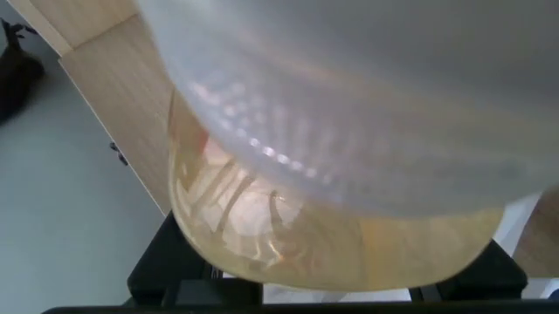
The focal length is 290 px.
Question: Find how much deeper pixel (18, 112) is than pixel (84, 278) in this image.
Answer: ~40.0 centimeters

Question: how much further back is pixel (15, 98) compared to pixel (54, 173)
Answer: ~19.0 centimeters

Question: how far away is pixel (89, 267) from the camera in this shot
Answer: ~99.8 centimeters

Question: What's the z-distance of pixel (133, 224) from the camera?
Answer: ~107.2 centimeters

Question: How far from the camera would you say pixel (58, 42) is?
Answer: ~42.6 centimeters

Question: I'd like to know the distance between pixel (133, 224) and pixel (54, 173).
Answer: ~46.9 centimeters

